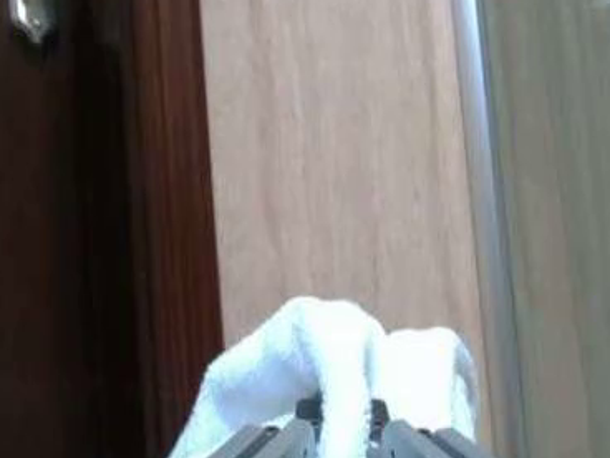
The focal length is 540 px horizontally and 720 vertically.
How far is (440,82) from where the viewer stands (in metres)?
0.817

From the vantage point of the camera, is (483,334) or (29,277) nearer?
(29,277)

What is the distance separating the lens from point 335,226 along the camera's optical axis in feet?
2.108

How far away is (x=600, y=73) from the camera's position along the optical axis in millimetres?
737

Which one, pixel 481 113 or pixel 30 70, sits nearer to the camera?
pixel 30 70

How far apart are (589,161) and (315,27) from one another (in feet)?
1.349

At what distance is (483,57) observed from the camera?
2.784ft

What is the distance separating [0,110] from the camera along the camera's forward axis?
50.7 cm

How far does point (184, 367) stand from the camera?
479 mm

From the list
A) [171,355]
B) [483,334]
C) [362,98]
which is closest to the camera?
[171,355]

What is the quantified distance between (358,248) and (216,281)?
219 millimetres

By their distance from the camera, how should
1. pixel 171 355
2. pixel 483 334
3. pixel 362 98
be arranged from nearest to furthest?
1. pixel 171 355
2. pixel 362 98
3. pixel 483 334

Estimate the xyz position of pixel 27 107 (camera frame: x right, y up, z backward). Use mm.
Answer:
(-269, 88, -522)

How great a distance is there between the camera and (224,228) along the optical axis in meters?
0.542

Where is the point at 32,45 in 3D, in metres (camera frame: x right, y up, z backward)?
(-0.268, 0.135, -0.530)

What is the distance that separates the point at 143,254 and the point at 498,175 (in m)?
0.573

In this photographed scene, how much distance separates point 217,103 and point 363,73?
0.231m

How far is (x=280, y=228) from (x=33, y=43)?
0.282 metres

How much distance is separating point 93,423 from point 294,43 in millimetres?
376

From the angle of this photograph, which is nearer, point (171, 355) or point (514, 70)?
point (171, 355)

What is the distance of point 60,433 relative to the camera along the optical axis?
50.5 cm

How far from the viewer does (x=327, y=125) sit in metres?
0.650

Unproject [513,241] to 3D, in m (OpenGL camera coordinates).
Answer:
(0.319, -0.015, -0.822)
